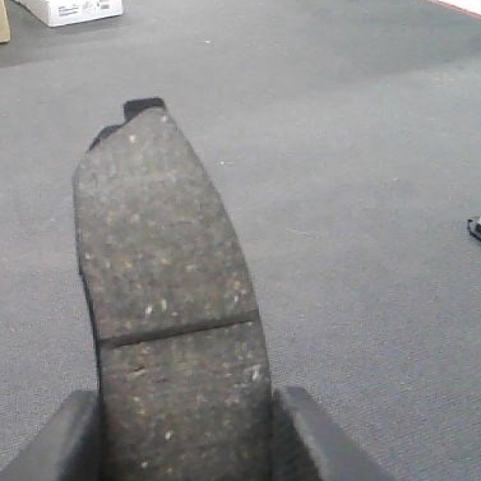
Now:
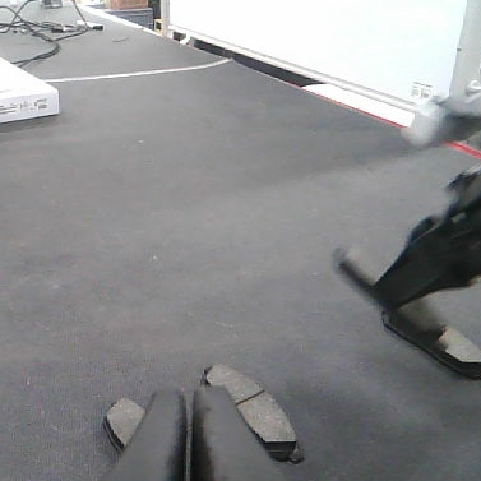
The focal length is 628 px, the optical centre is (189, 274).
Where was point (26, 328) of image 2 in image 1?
hidden
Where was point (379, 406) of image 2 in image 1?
[461, 317]
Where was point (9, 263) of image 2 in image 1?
[74, 167]
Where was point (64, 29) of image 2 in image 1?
out of view
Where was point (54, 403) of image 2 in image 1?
hidden
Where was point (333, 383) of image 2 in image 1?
[411, 292]
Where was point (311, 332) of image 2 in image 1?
[389, 240]
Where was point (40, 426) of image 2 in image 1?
hidden
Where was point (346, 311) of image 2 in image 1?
[427, 219]
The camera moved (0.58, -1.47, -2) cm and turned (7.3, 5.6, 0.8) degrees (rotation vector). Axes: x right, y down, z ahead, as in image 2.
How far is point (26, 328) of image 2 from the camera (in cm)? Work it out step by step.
In image 1: hidden, so can't triangulate
Depth by eye ≈ 59.5 cm
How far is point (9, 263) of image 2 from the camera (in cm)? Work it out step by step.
In image 1: (74, 167)
Lens distortion: small
Without the rotation = (74, 167) rotated by (-7.3, -5.6, -0.8) degrees = (10, 249)
Shift in y = 249 - 263 = -14 px
Pixels from centre = 249 - 274 = -25 px
Depth = (focal length * move down - pixels from centre * move ahead) / shift = (628 * (-1.47) - (-25) * (-2)) / (-14) = (-923.16 - 50) / (-14) = -973.16 / (-14) = 69.5 cm
